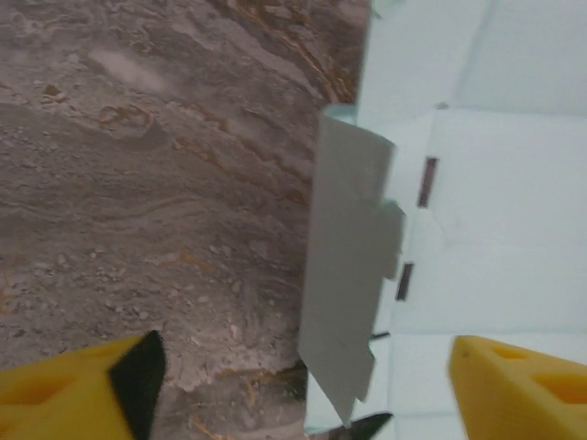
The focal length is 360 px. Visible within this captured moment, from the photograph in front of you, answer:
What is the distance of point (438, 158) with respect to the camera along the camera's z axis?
0.430ft

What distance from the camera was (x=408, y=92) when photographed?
4.27 inches

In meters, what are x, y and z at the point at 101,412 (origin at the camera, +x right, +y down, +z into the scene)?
(-0.038, 0.037, 0.068)

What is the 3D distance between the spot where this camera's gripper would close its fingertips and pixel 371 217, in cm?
4.1

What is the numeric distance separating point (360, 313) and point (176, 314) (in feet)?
0.272

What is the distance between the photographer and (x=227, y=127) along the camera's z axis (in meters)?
0.181

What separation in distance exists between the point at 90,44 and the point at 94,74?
15mm

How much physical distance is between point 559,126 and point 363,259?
0.316 feet

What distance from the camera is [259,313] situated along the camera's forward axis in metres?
0.166

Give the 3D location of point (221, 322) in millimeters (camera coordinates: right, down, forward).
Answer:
(-34, 45, 159)

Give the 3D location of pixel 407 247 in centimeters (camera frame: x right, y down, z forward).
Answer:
(4.5, 1.1, 14.7)

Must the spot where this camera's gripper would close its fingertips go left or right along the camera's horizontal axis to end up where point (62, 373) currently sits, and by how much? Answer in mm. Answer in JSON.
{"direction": "left", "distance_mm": 48}

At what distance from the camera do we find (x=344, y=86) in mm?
220

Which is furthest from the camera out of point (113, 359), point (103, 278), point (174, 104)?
point (174, 104)

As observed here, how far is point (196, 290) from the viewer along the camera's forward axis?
158 millimetres

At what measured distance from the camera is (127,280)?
0.147m

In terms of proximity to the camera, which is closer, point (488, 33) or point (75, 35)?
point (488, 33)

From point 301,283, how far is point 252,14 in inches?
6.07

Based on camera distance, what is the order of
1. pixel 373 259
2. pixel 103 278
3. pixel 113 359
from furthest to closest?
pixel 103 278 > pixel 373 259 > pixel 113 359

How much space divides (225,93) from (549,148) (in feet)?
0.486

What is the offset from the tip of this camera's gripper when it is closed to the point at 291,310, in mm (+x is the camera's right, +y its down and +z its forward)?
(-5, 8, 80)

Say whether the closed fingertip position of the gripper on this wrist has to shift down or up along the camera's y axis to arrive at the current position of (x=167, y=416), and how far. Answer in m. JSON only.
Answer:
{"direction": "down", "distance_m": 0.043}

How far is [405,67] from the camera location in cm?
10.3

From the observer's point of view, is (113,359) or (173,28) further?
(173,28)

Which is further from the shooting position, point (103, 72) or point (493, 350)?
point (103, 72)

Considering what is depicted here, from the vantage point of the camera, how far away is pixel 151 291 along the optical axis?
0.150m

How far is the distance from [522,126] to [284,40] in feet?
0.454
